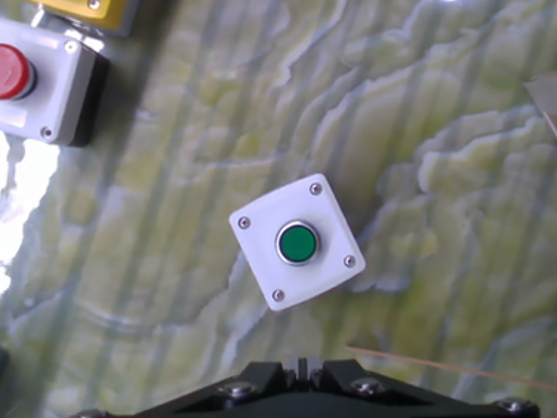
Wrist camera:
### Any idea how far the point at (551,292) is from the point at (424,347)? (Unit: centimeters)
10.6 cm

### From this vantage point, how far off is the point at (94,175)? (Unit: centimeters)
51.3 cm

### the depth at the point at (551,292)? (Unit: centimeters)
50.4 cm

